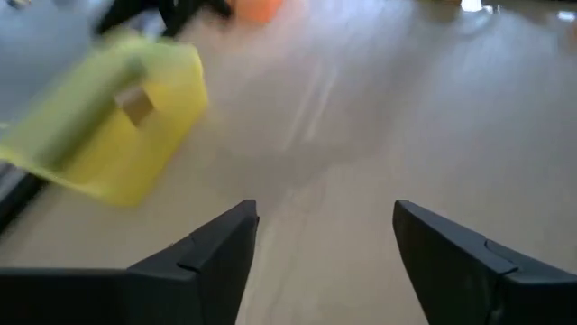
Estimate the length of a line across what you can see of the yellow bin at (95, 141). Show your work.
True size ≈ 13.8 cm
Opposite edges: (60, 78), (171, 153)
Apparent size = √((171 − 60)² + (153 − 78)²) = 134 px
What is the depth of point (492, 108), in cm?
33.5
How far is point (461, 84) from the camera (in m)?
0.358
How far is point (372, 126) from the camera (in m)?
0.332
